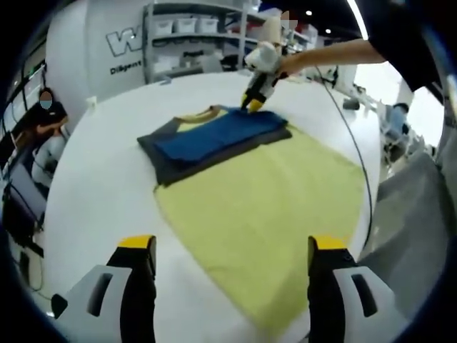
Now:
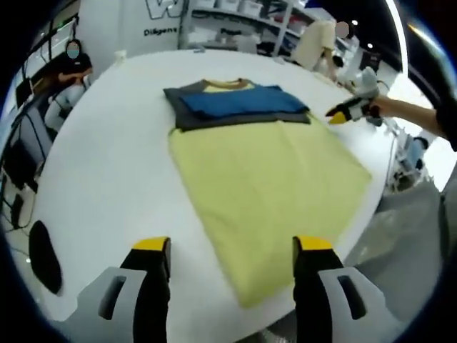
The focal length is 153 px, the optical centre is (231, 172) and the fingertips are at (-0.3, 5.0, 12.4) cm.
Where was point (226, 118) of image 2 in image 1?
[206, 160]
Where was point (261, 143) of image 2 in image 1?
[248, 176]
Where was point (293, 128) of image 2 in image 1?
[277, 148]
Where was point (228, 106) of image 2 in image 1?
[206, 145]
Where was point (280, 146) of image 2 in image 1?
[268, 174]
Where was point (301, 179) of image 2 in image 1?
[295, 201]
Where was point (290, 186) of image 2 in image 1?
[285, 214]
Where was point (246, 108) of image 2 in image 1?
[224, 141]
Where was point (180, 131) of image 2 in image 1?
[163, 186]
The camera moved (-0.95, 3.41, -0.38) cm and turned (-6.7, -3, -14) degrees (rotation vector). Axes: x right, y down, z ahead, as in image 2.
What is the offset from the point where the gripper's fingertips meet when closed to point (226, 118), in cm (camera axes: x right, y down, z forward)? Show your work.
Same point in image 1: (206, 160)
Lens distortion: too large to triangulate
Depth by eye ~ 25.1 cm
Right of the camera ~ -1.0 cm
Down from the camera ~ -9.2 cm
From the fingertips = (right, down, depth) - fingertips = (-1.0, -9.2, 25.1) - (-0.3, 5.0, 12.4) = (-0.7, -14.2, 12.7) cm
Between the fingers? no
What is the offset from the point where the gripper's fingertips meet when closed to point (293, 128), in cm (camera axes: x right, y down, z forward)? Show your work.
Same point in image 1: (277, 148)
Lens distortion: too large to triangulate
Depth by eye ~ 28.5 cm
Right of the camera ~ 12.7 cm
Down from the camera ~ -8.9 cm
From the fingertips = (right, down, depth) - fingertips = (12.7, -8.9, 28.5) - (-0.3, 5.0, 12.4) = (13.0, -13.9, 16.1) cm
Between the fingers? no
